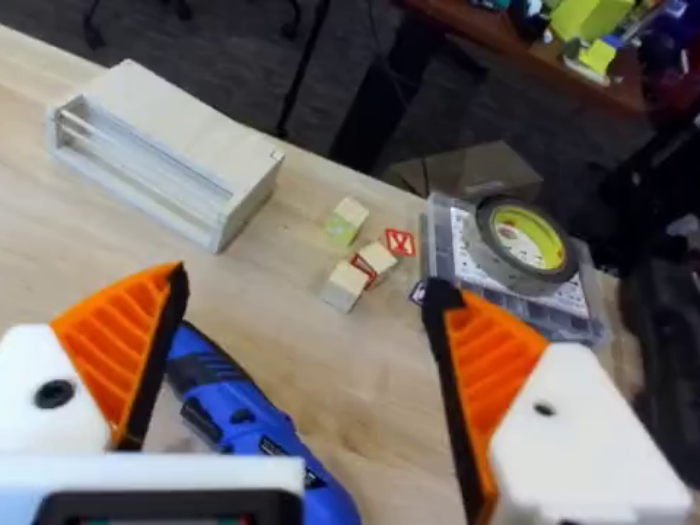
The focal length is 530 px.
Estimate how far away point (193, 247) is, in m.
0.48
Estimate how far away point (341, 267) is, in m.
0.47
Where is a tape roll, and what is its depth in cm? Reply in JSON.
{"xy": [522, 250], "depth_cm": 55.4}
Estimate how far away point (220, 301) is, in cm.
45.2
